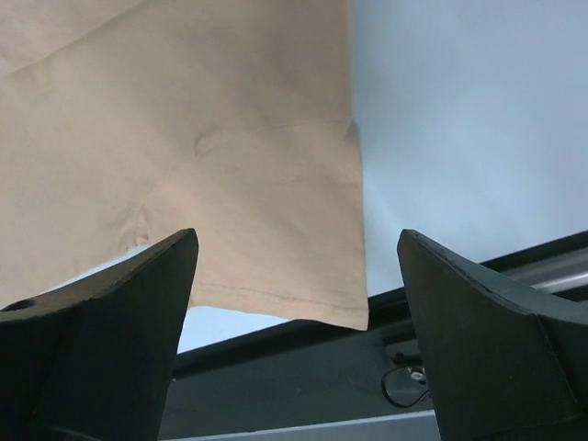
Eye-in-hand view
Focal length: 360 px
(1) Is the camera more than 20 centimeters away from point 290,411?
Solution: yes
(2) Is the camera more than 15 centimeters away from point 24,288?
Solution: yes
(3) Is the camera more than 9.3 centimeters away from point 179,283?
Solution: yes
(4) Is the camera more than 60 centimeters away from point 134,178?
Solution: no
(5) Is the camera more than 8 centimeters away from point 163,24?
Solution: yes
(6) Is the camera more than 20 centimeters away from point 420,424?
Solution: yes
